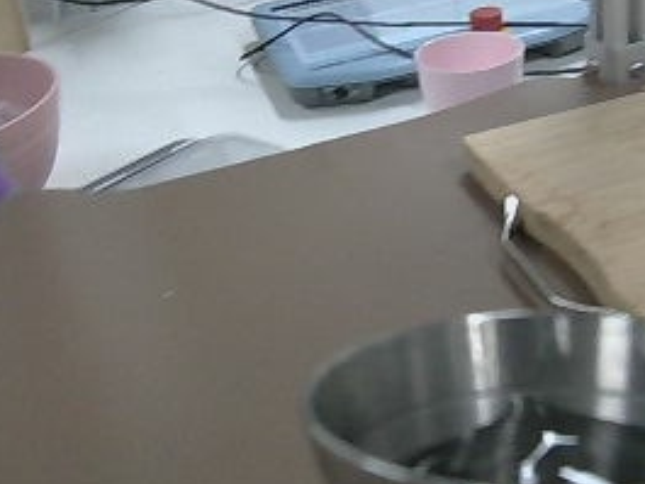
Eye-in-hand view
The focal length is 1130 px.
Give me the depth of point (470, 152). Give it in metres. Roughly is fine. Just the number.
0.56
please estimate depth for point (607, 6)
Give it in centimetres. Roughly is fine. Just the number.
61
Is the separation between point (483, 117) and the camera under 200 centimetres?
yes
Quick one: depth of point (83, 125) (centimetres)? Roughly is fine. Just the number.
98
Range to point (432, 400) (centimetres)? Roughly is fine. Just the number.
24
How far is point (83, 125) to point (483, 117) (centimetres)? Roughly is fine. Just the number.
46
